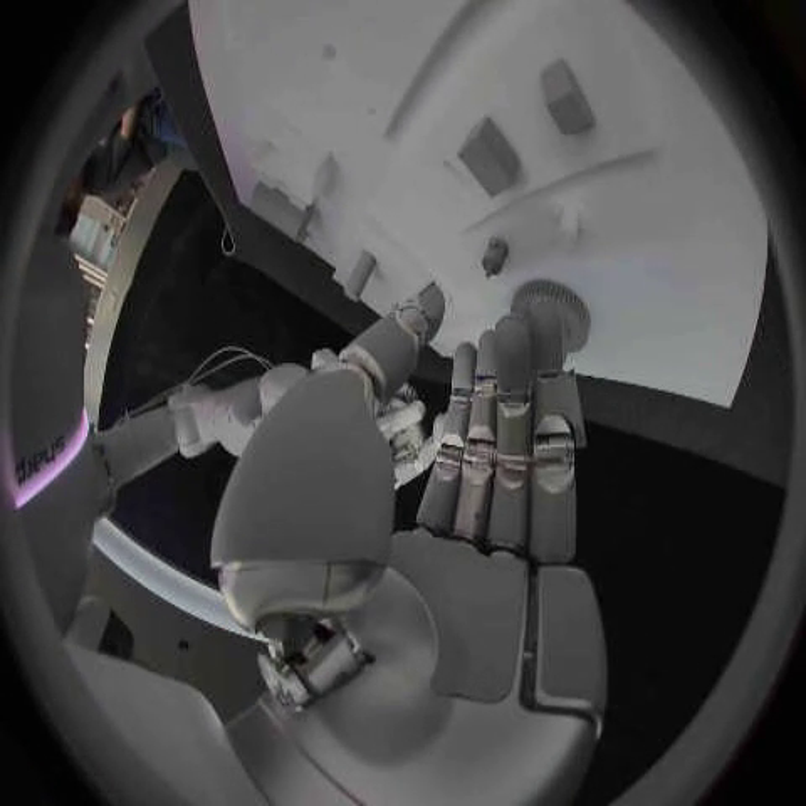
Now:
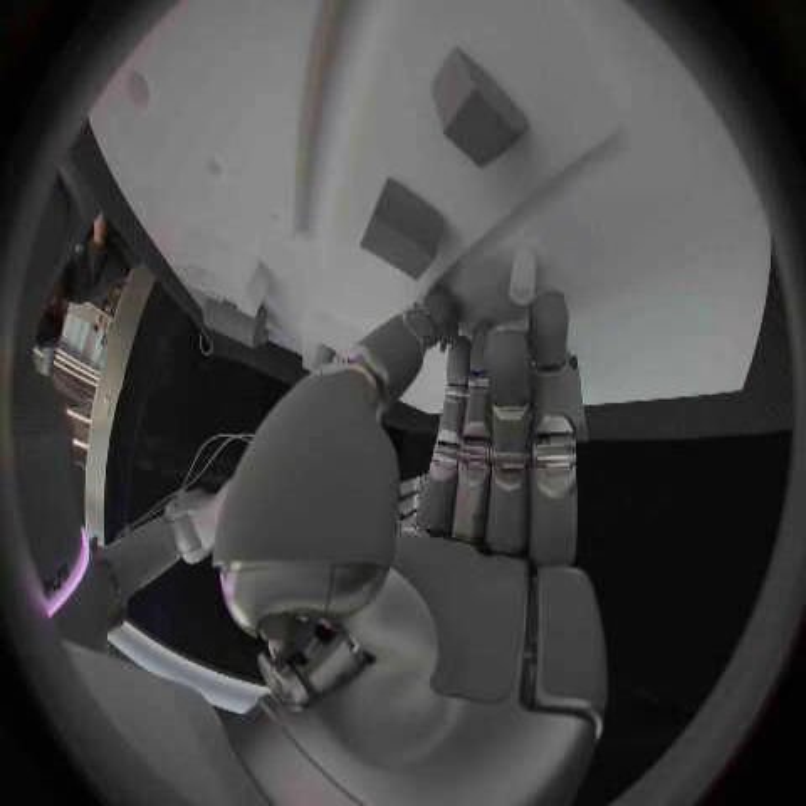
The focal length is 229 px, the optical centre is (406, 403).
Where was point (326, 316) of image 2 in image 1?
[380, 223]
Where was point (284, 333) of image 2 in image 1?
[324, 241]
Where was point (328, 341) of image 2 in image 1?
[372, 248]
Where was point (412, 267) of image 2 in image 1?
[491, 186]
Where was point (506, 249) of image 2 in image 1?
[558, 204]
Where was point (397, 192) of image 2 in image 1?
[493, 129]
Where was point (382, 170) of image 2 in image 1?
[483, 109]
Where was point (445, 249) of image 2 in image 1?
[518, 183]
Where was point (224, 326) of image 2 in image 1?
[271, 215]
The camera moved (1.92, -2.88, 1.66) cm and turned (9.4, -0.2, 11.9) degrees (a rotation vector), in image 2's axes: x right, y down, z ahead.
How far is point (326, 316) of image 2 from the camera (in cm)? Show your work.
In image 1: (380, 223)
Lens distortion: too large to triangulate
Depth: about 16.1 cm
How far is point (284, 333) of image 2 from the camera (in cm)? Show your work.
In image 1: (324, 241)
Lens distortion: too large to triangulate
Depth: about 23.6 cm
